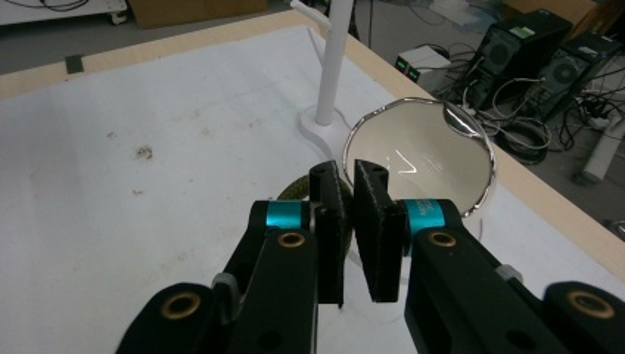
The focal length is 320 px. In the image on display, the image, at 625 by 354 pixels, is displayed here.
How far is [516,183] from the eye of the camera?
0.40 metres

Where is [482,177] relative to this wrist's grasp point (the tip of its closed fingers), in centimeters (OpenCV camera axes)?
(12.7, -0.6, 14.1)

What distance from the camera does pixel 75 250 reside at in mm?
284

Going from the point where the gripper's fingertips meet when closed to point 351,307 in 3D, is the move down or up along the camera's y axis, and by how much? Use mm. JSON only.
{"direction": "down", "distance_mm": 106}

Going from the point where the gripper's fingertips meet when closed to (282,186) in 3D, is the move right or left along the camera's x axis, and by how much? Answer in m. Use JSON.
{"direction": "left", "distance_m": 0.041}

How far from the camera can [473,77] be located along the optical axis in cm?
148.8

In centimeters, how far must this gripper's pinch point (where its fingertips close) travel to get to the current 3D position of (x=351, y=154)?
18.3

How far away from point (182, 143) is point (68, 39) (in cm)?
174.3

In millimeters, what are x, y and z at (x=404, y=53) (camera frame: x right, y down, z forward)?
(438, -581, 1513)

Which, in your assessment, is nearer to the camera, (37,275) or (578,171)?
(37,275)

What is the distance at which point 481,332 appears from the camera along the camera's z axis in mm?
44

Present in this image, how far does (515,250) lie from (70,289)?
1.364 feet

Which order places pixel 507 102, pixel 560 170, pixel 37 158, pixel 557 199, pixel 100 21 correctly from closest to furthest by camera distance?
1. pixel 37 158
2. pixel 557 199
3. pixel 560 170
4. pixel 507 102
5. pixel 100 21

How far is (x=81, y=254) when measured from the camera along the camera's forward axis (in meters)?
0.28

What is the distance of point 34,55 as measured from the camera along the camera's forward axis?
148.4 cm

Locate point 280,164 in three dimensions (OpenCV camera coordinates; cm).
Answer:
(-3.6, -1.4, 36.9)

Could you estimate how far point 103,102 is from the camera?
40.7cm

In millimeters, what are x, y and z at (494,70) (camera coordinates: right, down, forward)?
(803, -468, 1400)

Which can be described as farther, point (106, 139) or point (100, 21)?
point (100, 21)

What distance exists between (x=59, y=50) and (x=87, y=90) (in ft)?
4.97

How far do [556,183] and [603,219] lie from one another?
191mm

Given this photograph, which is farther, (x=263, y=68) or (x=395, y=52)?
(x=395, y=52)

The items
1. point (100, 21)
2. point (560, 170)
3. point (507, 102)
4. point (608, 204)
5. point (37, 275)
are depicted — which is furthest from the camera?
point (100, 21)

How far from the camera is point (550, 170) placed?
1.33 meters

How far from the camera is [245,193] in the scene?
13.36 inches

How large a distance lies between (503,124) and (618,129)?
1.514ft

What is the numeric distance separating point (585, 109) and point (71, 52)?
2.50m
